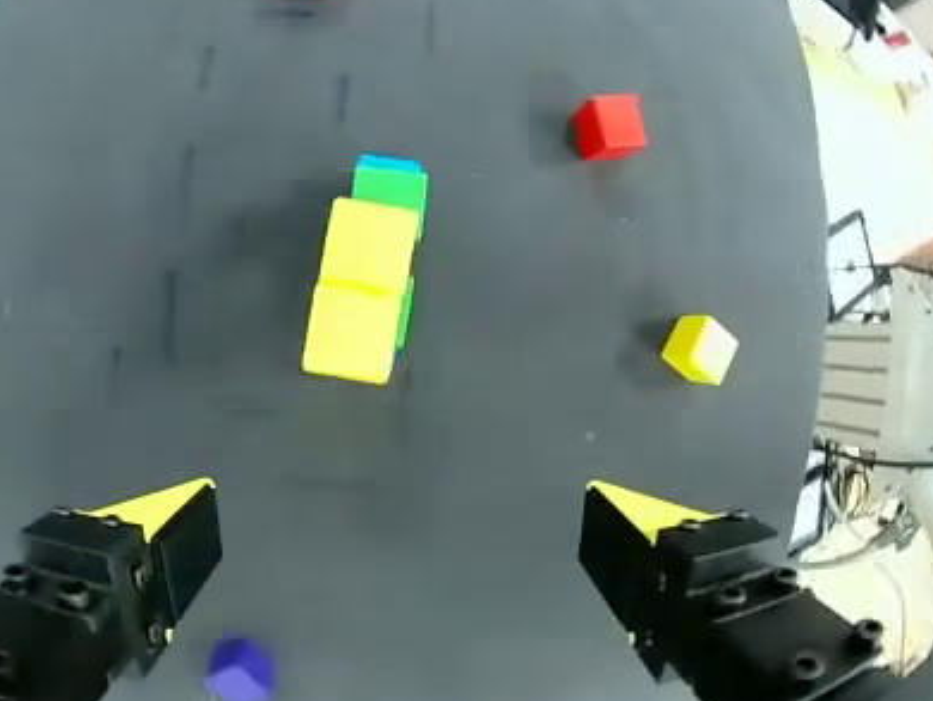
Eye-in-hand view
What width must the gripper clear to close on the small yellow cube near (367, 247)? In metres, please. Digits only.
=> 0.031
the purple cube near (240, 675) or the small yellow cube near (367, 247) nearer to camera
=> small yellow cube
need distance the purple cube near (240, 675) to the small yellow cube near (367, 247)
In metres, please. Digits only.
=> 0.249
